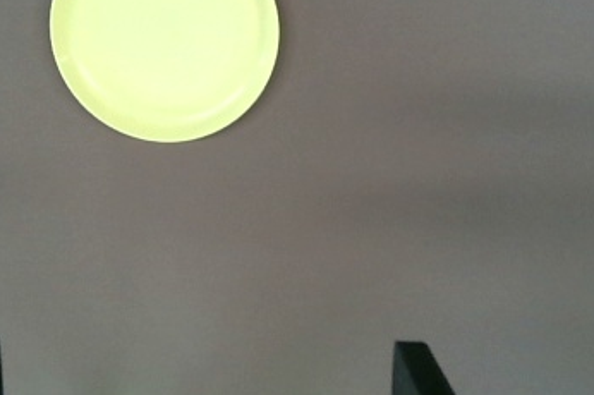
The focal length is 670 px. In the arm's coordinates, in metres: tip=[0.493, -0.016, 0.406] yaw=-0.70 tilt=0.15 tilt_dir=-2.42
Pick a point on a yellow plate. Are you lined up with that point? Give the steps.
Yellow plate: at (162, 14)
Where the gripper would land: (241, 58)
Offset right in the picture ≈ -0.065 m
Offset up in the picture ≈ 0.037 m
Picture right, in the arm's axes = (cos(yaw), sin(yaw)) = (cos(-0.70), sin(-0.70)) = (0.765, -0.644)
Picture up, in the arm's axes = (-sin(yaw), cos(yaw)) = (0.644, 0.765)
Move = offset right · picture right + offset up · picture up = -0.065 · (0.765, -0.644) + 0.037 · (0.644, 0.765) = (-0.026, 0.070) m
New position = tip + move = (0.493, -0.016) + (-0.026, 0.070) = (0.467, 0.054) m
Length of the move = √((-0.026)² + 0.070²) = 0.075 m
Lined up (within 0.02 m)? 0.075 ≥ 0.02, so no
